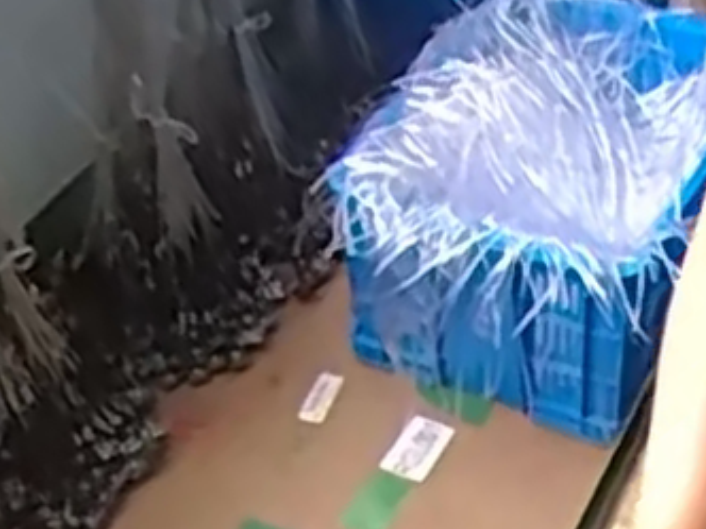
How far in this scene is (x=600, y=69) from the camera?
1.849 m

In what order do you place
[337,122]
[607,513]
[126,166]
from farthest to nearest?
[337,122] → [126,166] → [607,513]

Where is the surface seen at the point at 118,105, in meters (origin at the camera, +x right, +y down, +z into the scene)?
(-0.282, -0.192, 1.708)

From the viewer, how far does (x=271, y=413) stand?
182.8 cm

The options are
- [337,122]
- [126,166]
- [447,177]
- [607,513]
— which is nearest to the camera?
[607,513]

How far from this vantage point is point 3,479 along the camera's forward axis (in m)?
1.739

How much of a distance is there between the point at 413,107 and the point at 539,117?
0.510 feet

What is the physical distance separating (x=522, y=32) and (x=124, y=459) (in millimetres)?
766

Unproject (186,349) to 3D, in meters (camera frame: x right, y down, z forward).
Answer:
(-0.228, 0.118, 1.911)

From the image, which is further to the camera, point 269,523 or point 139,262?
point 139,262

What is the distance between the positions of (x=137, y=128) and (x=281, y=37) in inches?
12.02

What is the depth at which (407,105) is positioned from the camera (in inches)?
66.96

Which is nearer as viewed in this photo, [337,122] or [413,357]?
[413,357]

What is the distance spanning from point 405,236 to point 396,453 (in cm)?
31.6

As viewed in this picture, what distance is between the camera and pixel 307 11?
197.0 cm

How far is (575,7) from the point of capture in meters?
1.862

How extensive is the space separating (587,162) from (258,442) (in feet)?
1.837

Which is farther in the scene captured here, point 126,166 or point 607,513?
point 126,166

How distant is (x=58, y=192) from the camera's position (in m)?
1.999

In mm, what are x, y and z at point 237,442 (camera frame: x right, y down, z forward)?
(-150, 233, 1796)

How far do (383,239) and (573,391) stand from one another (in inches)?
12.03

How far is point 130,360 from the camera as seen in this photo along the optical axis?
191.8cm

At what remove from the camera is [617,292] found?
1501 millimetres
